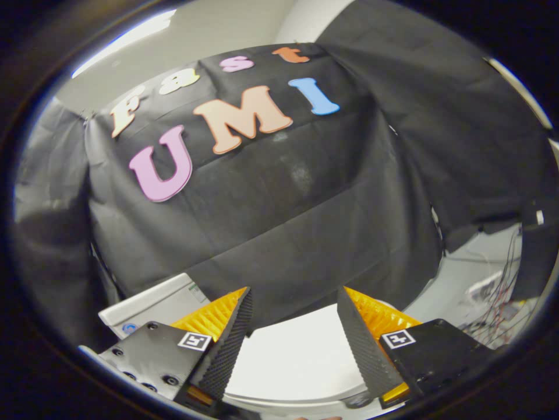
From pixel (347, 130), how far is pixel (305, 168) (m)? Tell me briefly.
The vector from pixel (347, 130) to pixel (305, 168) has a length of 0.309 m.

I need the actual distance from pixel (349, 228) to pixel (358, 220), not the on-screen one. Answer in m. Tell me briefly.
Pixel (349, 228) and pixel (358, 220) sit about 0.056 m from each other.

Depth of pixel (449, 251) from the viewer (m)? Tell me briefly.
Looking through the camera, pixel (449, 251) is about 0.742 m away.

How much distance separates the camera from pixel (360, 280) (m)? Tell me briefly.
From where the picture was taken, pixel (360, 280) is about 0.700 m away.

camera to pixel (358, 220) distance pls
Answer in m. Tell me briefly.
From the viewpoint of this photo, pixel (358, 220) is 0.736 m away.

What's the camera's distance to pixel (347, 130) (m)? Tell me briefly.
The distance between the lens and pixel (347, 130) is 0.764 m.

